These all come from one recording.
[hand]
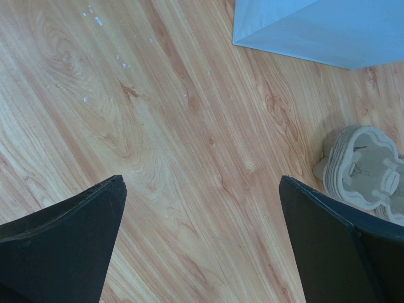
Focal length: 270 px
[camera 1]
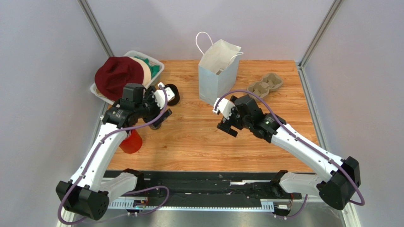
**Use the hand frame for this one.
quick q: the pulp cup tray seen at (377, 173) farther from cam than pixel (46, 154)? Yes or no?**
yes

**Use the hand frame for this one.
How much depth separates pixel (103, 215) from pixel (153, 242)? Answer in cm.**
By about 20.4 cm.

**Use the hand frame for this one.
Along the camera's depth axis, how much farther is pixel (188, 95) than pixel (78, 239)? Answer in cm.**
Pixel (188, 95) sits 22.1 cm further back.

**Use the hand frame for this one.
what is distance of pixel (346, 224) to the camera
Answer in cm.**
8.0 cm.

